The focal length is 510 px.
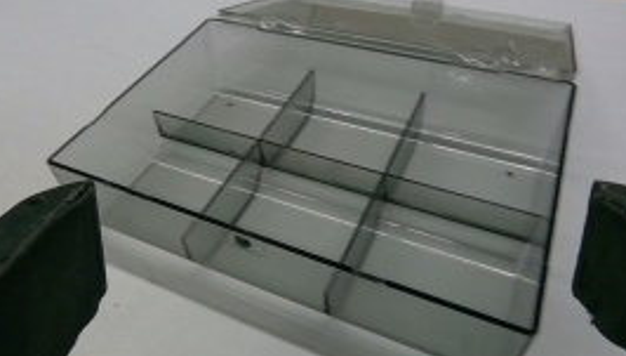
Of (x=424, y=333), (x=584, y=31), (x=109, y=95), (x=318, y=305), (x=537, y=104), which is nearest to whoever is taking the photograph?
(x=424, y=333)

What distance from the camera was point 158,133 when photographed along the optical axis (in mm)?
254

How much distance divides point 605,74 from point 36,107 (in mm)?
333

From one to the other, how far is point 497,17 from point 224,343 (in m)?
0.270

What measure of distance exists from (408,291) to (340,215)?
0.076 m

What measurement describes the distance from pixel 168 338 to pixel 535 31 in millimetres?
279

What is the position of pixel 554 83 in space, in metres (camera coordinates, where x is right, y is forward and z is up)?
(0.101, 0.217, 0.040)

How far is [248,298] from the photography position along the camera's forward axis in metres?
0.200

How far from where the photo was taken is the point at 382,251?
211 mm

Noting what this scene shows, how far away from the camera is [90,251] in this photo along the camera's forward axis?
0.267 feet

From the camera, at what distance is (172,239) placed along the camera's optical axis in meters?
0.198

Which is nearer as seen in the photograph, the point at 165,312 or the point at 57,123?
the point at 165,312

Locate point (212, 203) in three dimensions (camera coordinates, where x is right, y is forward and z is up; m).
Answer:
(-0.040, 0.203, -0.010)

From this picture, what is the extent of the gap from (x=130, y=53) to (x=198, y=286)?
0.199 meters

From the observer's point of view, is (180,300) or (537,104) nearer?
(180,300)

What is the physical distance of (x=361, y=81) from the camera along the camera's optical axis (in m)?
0.257

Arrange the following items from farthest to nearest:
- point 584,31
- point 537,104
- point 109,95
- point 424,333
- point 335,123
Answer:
point 584,31 → point 109,95 → point 335,123 → point 537,104 → point 424,333

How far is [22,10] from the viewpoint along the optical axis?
0.393 meters

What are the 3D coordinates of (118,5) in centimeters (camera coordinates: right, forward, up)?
(-15.1, 38.7, 13.3)

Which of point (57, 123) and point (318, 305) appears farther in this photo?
point (57, 123)

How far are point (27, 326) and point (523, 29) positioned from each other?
32.9 centimetres

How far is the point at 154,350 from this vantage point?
18.6cm

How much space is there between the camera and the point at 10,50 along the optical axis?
349mm
